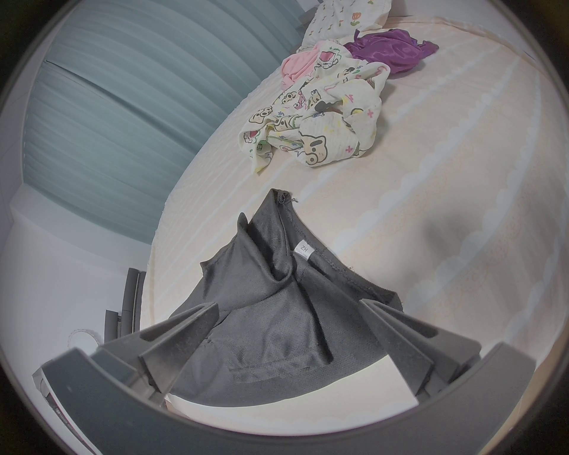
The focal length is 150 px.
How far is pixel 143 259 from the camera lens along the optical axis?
1.730m

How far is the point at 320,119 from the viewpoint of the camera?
0.159 m

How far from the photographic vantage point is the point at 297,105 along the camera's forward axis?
0.250m

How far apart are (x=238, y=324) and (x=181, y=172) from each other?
1732 millimetres

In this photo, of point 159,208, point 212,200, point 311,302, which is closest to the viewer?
point 311,302

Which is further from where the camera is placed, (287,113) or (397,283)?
(287,113)

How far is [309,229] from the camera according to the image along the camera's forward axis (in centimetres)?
16.8

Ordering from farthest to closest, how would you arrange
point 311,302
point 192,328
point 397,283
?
point 311,302
point 397,283
point 192,328

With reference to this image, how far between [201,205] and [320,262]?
16.64 inches

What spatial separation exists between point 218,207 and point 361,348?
354 millimetres

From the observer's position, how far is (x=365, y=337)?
0.307ft

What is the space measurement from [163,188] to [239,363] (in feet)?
6.303

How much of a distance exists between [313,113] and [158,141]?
5.374 ft

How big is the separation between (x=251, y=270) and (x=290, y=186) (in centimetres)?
12.3

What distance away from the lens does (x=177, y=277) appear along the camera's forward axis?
1.233 feet

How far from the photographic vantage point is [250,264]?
0.187 m

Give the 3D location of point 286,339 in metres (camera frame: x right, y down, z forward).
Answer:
(0.002, 0.106, 0.127)

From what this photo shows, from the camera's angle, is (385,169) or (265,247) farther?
(265,247)

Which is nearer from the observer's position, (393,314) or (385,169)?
(393,314)

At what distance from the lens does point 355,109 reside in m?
0.117

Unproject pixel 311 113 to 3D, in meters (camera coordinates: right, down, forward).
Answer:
(0.035, -0.148, 0.169)

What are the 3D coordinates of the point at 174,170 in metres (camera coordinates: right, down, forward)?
(-1.141, -0.591, 1.337)

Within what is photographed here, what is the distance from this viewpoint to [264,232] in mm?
195
